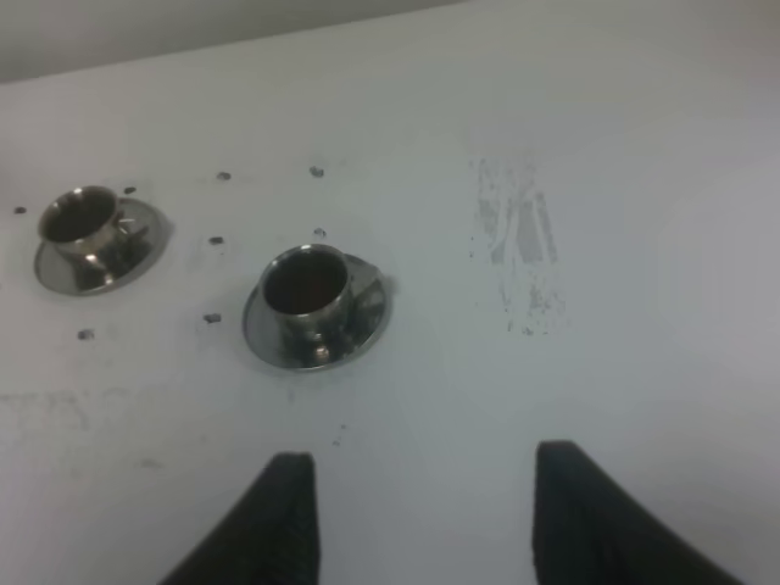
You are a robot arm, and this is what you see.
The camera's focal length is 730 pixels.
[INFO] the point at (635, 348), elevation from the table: 0.0 centimetres
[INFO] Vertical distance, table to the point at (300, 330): 2.4 centimetres
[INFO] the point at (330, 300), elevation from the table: 2.8 centimetres
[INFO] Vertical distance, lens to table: 36.2 centimetres
